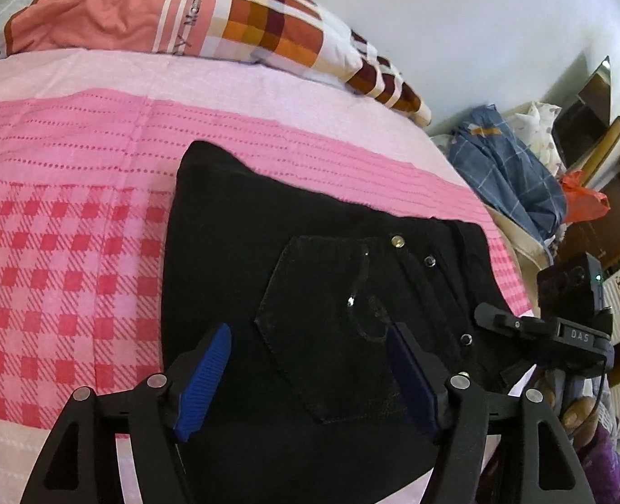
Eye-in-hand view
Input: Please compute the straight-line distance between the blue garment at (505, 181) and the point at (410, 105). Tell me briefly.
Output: Somewhere around 42.0cm.
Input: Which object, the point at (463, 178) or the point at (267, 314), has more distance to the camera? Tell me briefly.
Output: Looks like the point at (463, 178).
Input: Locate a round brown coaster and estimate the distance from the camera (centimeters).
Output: I don't see the round brown coaster anywhere in the frame.
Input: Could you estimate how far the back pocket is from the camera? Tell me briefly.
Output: Estimated at 16.4cm.
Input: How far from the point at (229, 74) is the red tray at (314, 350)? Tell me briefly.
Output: I can't spot any red tray.
